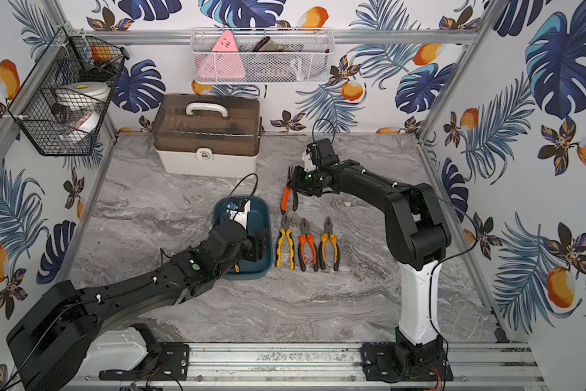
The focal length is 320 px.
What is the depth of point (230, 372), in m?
0.749
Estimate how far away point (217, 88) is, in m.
1.115
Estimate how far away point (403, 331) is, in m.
0.666
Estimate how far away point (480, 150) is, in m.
0.959
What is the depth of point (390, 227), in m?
0.587
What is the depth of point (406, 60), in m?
1.026
